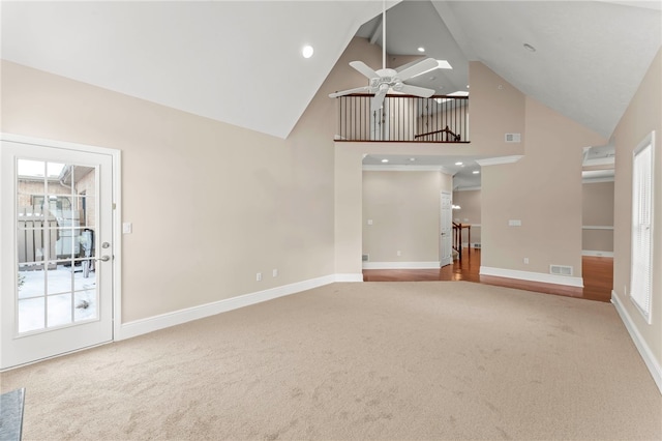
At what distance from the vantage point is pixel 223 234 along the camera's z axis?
4359 mm

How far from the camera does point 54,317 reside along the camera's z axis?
3.01 metres

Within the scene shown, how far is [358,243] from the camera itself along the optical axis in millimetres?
6320

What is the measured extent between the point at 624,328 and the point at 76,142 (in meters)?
6.50

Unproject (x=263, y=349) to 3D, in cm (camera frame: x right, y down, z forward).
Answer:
(-69, 131, 312)

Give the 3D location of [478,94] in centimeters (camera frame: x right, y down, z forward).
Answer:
(316, -269, 659)

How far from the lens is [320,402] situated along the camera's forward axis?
2221 mm

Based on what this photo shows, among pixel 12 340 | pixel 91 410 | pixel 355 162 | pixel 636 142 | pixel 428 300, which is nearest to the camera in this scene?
pixel 91 410

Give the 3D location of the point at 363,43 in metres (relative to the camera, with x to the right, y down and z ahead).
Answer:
(0.83, -4.52, 7.87)

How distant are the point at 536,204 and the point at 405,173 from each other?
2983mm

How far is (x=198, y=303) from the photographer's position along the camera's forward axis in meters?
4.06

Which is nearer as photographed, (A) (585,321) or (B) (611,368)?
(B) (611,368)

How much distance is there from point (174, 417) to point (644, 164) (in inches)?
195

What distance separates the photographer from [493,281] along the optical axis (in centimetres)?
639

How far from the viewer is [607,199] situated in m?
9.91

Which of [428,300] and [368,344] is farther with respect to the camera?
[428,300]

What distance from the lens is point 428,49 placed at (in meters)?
8.27

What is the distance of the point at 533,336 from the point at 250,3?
190 inches

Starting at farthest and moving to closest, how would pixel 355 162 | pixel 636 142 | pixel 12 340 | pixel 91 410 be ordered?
1. pixel 355 162
2. pixel 636 142
3. pixel 12 340
4. pixel 91 410

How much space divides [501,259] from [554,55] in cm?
422

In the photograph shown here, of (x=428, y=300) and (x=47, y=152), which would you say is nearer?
(x=47, y=152)

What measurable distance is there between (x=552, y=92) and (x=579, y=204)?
7.39 ft

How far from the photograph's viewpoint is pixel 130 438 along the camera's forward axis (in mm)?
1866
